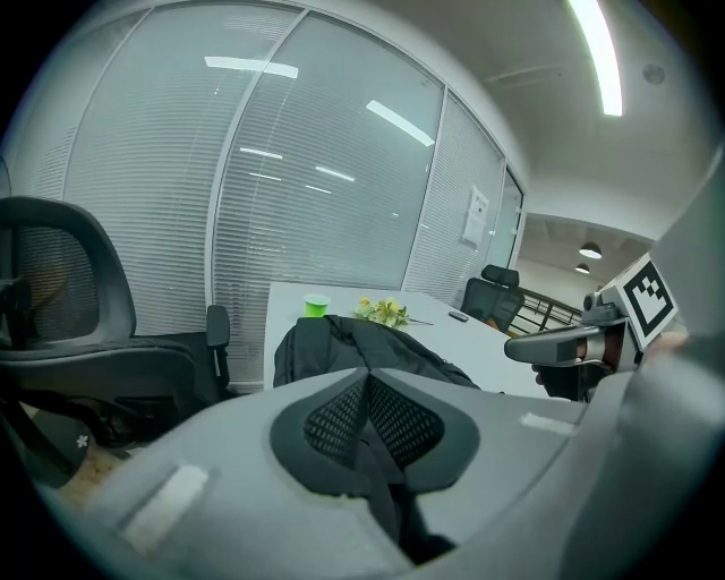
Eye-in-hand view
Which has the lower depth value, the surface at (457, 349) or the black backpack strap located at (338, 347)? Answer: The black backpack strap located at (338, 347).
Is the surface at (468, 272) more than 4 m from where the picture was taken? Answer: No.
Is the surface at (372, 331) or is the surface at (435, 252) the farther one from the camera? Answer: The surface at (435, 252).
